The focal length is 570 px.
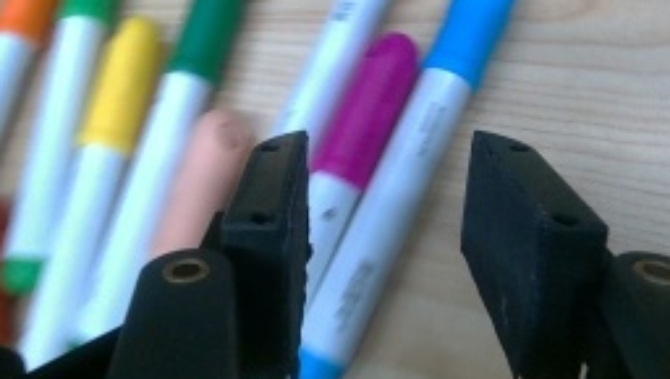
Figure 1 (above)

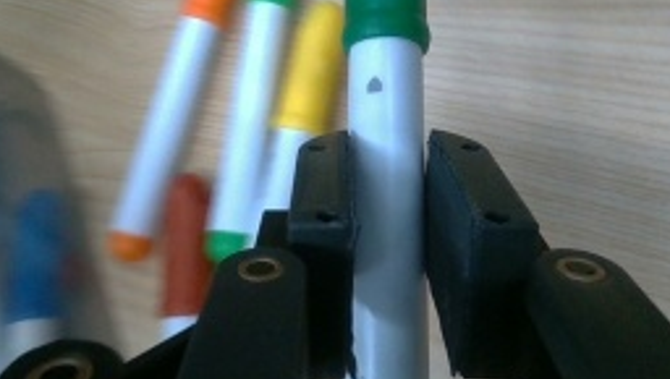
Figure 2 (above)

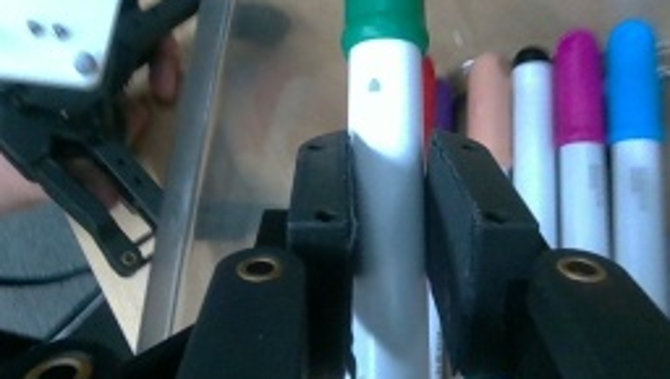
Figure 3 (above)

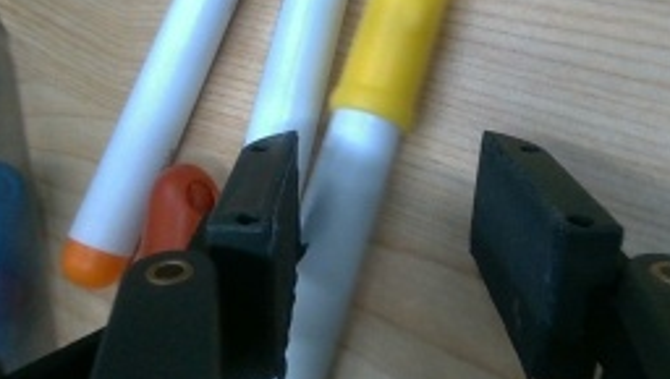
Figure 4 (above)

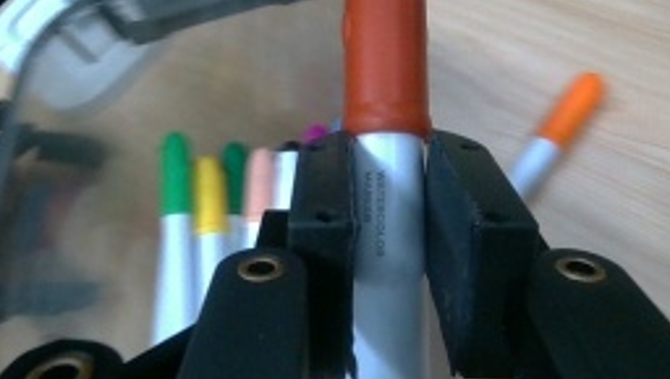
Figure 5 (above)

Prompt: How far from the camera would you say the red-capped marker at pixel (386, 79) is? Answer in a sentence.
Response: The depth is 4.5 in.

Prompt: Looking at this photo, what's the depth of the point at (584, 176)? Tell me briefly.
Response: 11.0 in or so.

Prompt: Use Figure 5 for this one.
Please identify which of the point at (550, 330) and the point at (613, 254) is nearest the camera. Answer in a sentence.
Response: The point at (550, 330) sits closer.

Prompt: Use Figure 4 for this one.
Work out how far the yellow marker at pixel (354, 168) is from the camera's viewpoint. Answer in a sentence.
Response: The yellow marker at pixel (354, 168) sits about 4.4 in away.

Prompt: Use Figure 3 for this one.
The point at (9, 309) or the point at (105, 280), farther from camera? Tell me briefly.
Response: Looks like the point at (9, 309).

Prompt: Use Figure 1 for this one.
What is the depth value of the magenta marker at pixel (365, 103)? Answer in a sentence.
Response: I'd estimate 6.1 in.

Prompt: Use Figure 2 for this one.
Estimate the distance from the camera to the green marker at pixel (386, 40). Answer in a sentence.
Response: It's 3.8 in away.

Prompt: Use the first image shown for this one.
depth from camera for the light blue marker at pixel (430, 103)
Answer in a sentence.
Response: The light blue marker at pixel (430, 103) sits about 6.0 in away.

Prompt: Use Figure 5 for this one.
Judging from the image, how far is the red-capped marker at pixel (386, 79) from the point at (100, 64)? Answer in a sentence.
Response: That's roughly 7.6 in.

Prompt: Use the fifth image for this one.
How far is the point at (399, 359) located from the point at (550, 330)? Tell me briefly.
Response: Estimated: 1.4 in.

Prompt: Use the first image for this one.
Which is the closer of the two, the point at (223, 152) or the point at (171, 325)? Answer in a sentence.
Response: The point at (171, 325) is nearer the lens.

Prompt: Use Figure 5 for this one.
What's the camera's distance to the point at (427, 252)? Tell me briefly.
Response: Approximately 4.1 in.

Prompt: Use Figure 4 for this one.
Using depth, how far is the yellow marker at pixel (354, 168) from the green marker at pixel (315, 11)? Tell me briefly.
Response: roughly 1.5 in

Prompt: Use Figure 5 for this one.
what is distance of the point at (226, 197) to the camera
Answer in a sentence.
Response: I'd estimate 11.9 in.

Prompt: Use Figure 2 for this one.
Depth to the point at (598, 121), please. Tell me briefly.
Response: About 6.5 in from the camera.

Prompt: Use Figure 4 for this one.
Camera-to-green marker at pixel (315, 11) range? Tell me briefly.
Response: Close to 4.8 in.

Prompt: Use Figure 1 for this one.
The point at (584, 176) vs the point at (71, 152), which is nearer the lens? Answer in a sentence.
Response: Pretty sure it's the point at (584, 176).

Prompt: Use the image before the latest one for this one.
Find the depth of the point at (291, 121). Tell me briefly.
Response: Depth: 4.7 in.

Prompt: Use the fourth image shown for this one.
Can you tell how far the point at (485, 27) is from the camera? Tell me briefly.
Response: Close to 4.9 in.

